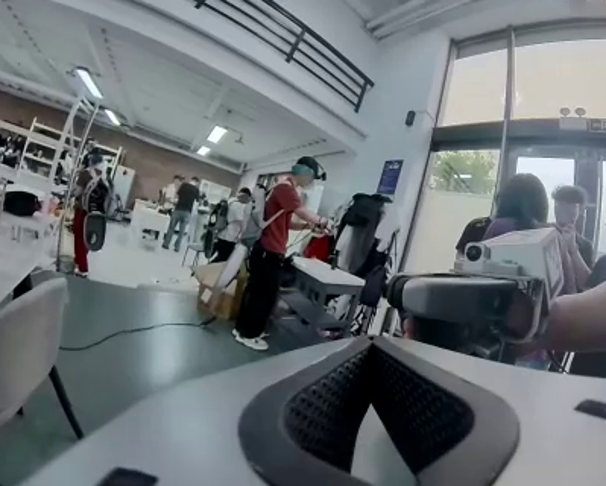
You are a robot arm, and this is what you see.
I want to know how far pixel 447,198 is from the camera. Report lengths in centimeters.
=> 222.3 centimeters
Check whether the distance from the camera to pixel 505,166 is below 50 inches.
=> nope
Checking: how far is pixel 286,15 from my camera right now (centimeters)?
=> 231.6 centimeters
